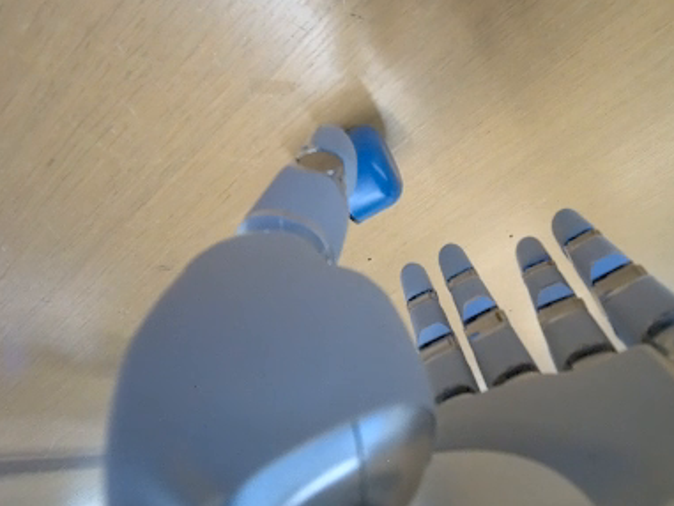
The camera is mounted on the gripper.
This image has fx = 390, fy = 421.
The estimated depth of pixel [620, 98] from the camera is 22.8 centimetres.
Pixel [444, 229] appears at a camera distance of 30.9 centimetres.
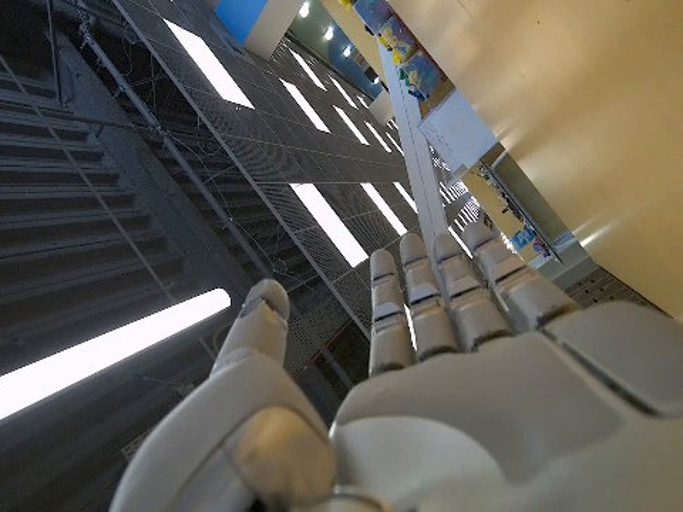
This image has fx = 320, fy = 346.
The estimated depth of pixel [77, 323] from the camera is 278.6 centimetres.
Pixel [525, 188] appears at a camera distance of 492.6 centimetres.
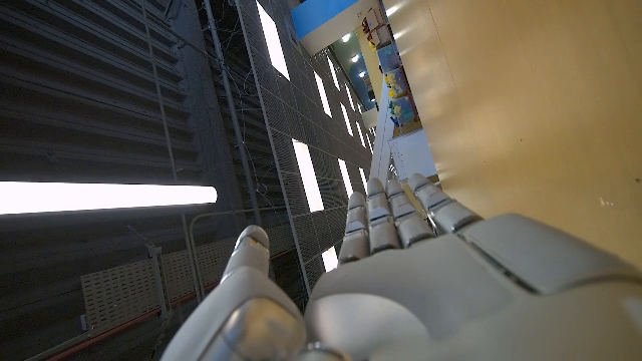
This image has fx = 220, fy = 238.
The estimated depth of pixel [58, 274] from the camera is 198.2 centimetres.
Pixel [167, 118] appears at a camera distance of 339.9 centimetres.
